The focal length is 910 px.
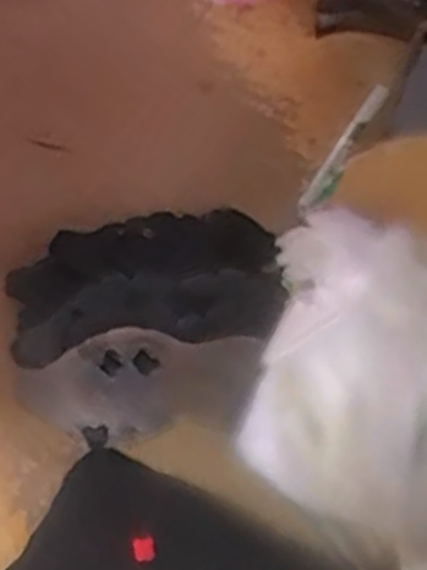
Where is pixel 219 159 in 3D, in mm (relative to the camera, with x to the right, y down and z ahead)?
(5, -102, 754)

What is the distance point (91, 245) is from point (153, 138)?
149 millimetres

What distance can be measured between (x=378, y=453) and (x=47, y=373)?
0.23m

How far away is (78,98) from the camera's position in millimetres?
778

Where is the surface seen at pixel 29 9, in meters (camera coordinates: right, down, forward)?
(-0.163, -0.243, 0.823)

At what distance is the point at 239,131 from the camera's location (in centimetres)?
76.7

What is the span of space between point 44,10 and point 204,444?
0.44 metres

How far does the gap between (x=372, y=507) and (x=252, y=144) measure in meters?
0.34

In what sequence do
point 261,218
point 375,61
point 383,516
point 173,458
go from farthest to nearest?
1. point 375,61
2. point 261,218
3. point 173,458
4. point 383,516

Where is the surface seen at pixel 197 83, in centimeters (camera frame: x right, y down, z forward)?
(-1.4, -17.1, 78.9)

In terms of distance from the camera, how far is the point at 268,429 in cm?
58.0

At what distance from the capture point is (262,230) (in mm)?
708

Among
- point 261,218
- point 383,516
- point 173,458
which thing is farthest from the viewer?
point 261,218

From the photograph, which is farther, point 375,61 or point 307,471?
point 375,61

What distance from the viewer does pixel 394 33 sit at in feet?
2.73

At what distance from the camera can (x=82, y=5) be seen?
2.698 ft

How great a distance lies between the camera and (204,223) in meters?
0.68

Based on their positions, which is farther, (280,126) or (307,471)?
(280,126)

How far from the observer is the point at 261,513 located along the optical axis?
57.7 cm

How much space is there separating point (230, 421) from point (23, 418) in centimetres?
14.0

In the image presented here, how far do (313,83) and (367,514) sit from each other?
41.1cm

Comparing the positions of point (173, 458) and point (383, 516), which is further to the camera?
point (173, 458)

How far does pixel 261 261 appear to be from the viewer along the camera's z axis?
66.0 centimetres
